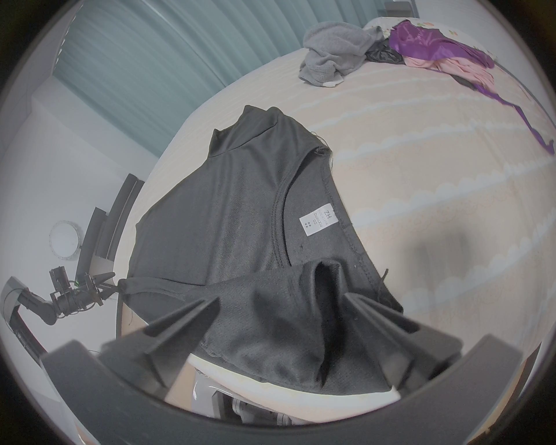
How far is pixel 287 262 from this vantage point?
0.425 feet

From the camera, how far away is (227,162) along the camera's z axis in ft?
0.814

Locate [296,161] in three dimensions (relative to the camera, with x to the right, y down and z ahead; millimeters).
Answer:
(22, -68, 160)

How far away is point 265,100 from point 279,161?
0.294 m

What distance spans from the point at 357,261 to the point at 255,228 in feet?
0.347

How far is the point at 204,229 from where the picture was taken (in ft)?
0.681

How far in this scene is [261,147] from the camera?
21.3cm

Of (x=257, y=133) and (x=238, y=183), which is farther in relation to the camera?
(x=257, y=133)

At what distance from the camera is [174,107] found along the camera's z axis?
124.6 cm

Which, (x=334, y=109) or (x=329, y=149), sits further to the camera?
(x=334, y=109)

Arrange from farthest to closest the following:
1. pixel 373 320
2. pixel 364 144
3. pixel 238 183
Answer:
pixel 238 183 → pixel 364 144 → pixel 373 320

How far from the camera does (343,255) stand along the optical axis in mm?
113

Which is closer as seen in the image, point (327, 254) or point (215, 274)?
point (327, 254)

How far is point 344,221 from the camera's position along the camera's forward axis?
0.123 metres

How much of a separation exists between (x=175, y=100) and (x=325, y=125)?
1.971 metres

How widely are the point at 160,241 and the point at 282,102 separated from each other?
0.405 metres

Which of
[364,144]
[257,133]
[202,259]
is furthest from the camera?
[257,133]

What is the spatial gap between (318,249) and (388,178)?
9.6 cm

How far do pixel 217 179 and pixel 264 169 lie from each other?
0.340 ft

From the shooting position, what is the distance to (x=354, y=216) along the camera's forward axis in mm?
124

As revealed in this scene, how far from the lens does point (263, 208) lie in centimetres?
16.5

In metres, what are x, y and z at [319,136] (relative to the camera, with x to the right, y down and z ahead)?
(0.055, -0.112, 0.177)

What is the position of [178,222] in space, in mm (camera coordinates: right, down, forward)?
(-193, 1, 260)
